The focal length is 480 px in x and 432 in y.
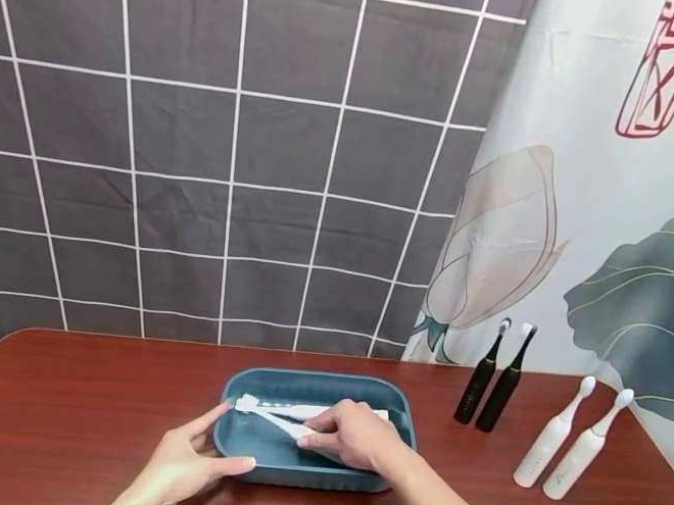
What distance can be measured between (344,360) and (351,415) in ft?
0.844

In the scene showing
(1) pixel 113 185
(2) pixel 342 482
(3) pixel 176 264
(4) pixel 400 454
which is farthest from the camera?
(3) pixel 176 264

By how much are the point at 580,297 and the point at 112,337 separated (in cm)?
72.8

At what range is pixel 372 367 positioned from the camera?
2.605 feet

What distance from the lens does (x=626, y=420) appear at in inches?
28.94

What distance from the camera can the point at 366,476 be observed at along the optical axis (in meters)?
0.547

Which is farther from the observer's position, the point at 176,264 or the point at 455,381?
the point at 455,381

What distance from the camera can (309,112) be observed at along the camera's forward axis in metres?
0.593

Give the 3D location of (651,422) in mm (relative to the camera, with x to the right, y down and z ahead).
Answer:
(460, 279, 719)

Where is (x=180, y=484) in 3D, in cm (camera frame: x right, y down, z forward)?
(-15.0, 24.7, 43.7)

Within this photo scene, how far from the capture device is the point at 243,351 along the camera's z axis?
0.775 metres

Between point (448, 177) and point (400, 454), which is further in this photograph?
point (448, 177)

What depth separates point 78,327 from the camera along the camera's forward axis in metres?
0.738

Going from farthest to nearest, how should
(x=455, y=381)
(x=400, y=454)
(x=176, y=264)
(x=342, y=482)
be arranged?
(x=455, y=381), (x=176, y=264), (x=342, y=482), (x=400, y=454)

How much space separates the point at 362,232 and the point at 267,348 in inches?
10.98

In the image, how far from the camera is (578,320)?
768 millimetres

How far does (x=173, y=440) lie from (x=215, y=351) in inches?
10.62

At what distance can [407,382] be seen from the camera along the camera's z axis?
0.768m

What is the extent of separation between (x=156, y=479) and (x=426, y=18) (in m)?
0.589

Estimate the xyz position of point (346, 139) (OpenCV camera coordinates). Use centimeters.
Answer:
(1.1, -15.6, 61.1)

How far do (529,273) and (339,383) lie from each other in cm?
32.6

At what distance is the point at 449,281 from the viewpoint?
742 mm

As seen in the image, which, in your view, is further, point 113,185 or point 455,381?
point 455,381
